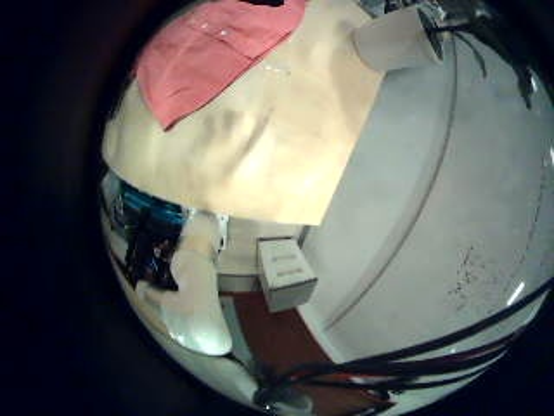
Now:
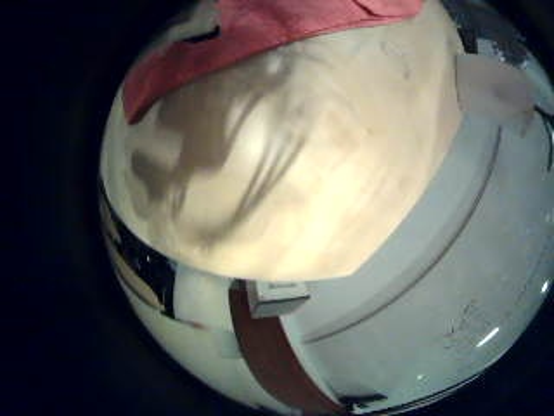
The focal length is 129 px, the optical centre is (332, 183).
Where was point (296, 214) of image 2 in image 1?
[247, 159]
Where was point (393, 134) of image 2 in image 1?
[290, 107]
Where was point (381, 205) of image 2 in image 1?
[306, 153]
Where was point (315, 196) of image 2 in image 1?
[254, 148]
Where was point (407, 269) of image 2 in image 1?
[393, 229]
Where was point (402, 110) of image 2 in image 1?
[292, 93]
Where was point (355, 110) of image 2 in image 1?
[260, 104]
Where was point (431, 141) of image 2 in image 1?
[337, 102]
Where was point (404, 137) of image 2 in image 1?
[301, 107]
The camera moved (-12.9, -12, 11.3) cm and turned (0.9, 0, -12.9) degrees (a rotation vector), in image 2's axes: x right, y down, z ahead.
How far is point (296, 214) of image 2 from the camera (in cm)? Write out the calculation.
Match in image 1: (247, 159)
Lens distortion: too large to triangulate
Depth by eye ~ 13.3 cm
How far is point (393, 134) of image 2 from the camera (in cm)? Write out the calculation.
Match in image 1: (290, 107)
Lens distortion: too large to triangulate
Depth by eye ~ 14.5 cm
